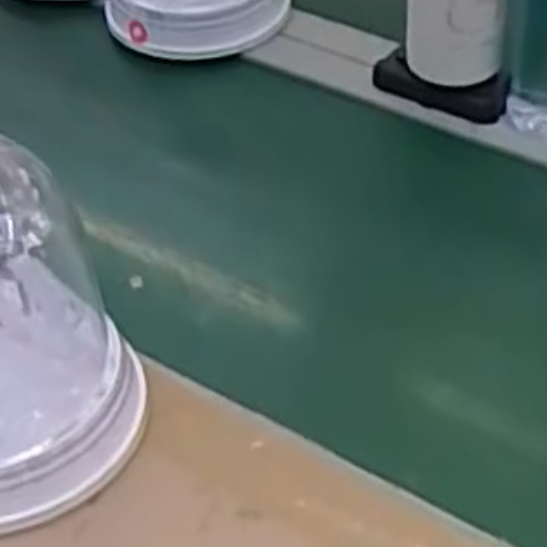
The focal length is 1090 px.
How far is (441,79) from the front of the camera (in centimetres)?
80.8

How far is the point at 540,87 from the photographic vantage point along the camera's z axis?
0.80 metres

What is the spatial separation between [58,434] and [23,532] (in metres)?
0.05

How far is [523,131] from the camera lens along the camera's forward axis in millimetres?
793

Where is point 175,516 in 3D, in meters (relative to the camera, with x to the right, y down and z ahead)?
(-0.049, 0.123, 0.562)

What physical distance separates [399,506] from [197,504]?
0.10 meters

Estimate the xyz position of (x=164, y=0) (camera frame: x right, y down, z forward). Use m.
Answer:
(-0.089, -0.223, 0.902)

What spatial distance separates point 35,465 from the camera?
0.55 metres

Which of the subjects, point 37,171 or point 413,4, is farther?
point 413,4

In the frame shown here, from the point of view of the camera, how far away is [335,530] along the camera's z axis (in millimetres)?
552

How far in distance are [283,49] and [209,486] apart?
45.6 centimetres

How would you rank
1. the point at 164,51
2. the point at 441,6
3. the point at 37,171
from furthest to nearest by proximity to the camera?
the point at 164,51, the point at 441,6, the point at 37,171

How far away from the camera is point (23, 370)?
600 mm

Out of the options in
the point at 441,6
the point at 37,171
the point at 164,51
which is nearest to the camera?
the point at 37,171

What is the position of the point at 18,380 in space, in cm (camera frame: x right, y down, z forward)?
(-13.4, 5.7, 59.4)

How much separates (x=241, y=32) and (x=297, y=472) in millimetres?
430

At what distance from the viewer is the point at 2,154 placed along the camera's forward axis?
0.52 m

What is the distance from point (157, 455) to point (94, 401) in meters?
0.05

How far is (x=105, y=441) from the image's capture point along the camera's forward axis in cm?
57.8

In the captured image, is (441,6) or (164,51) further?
(164,51)

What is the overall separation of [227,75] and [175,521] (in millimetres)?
442

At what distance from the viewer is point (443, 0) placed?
0.76m
